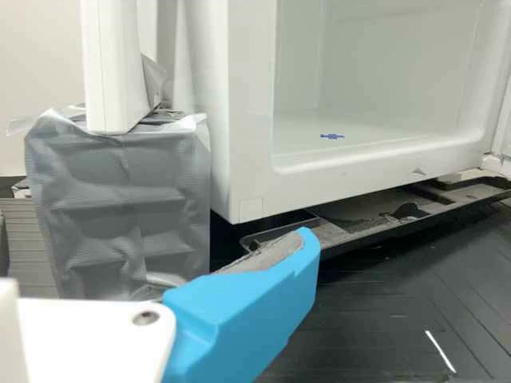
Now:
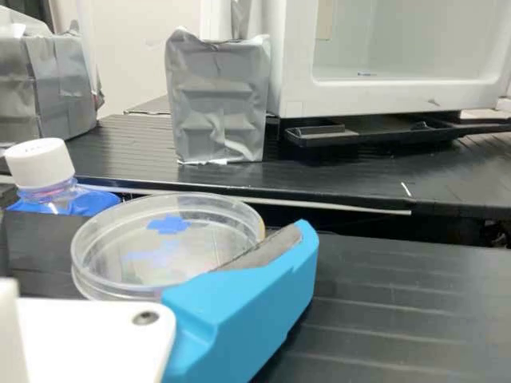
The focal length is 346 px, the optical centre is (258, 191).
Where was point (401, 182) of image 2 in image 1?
[423, 326]
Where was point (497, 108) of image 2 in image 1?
[482, 167]
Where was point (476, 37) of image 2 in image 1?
[450, 85]
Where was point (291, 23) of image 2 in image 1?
[238, 94]
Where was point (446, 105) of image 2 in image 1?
[433, 173]
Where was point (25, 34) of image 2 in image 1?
out of view
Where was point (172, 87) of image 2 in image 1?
[45, 207]
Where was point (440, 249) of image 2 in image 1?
out of view
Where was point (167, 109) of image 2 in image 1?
hidden
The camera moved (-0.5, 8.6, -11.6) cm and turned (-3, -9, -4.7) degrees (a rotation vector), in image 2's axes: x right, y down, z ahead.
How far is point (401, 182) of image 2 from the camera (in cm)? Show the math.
In image 1: (423, 326)
Lens distortion: small
Without the rotation = (423, 326) rotated by (3, 9, 4.7) degrees = (479, 333)
Parallax in y = 333 - 182 = 151 px
Pixels from centre = 333 - 191 = 142 px
Depth = (focal length * move down - pixels from centre * move ahead) / parallax = (346 * 8.6 - 142 * (-11.6)) / 151 = (2975.6 - (-1647.2)) / 151 = 4622.8 / 151 = 30.6 cm
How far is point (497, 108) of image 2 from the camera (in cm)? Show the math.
In image 1: (482, 167)
Lens distortion: small
Without the rotation = (482, 167) rotated by (3, 9, 4.7) degrees = (572, 168)
Parallax in x = 572 - 497 = 75 px
Pixels from centre = 572 - 258 = 314 px
Depth = (focal length * move right - pixels from centre * move ahead) / parallax = (346 * (-0.5) - 314 * (-11.6)) / 75 = (-173 - (-3642.4)) / 75 = 3469.4 / 75 = 46.3 cm
